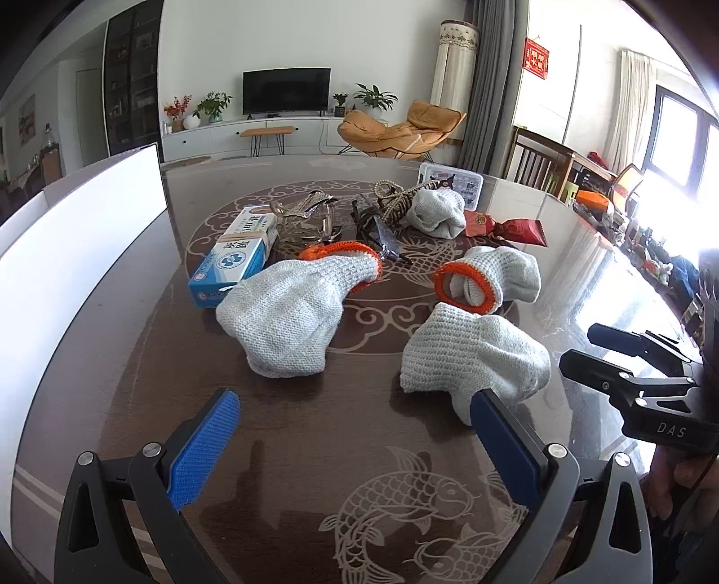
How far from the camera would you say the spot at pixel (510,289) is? 0.207 meters.
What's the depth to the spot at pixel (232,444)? 0.128 meters.
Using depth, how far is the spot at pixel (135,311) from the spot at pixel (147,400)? 0.095 meters.
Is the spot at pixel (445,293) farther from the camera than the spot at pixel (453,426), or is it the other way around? The spot at pixel (445,293).
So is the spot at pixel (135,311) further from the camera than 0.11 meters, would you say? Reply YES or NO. YES.
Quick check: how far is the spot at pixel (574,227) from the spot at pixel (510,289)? 0.489 meters.
